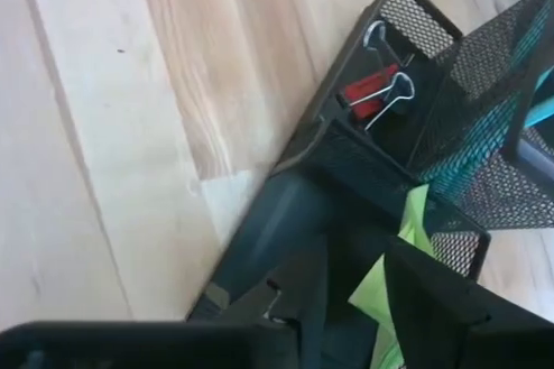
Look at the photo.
> how far left right up down to get on the organizer at (x=467, y=150)
59mm to the right / 11mm up
> By how much, and which way, is the red clip at (x=368, y=85) off to the side of the gripper?
15mm to the right
> Is the red clip at (x=368, y=85) beyond where the jaws end up after a 53mm advance along their pointing direction? Return a boolean.
true
